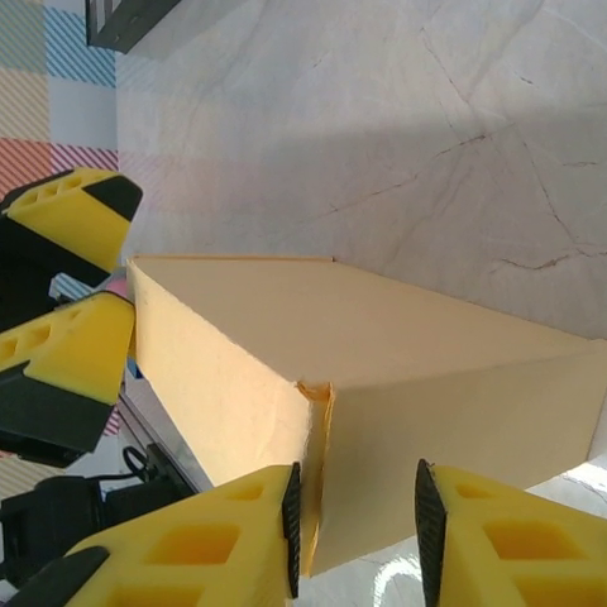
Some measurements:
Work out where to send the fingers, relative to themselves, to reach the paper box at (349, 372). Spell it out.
two millimetres left; sixteen millimetres up; sixteen millimetres forward

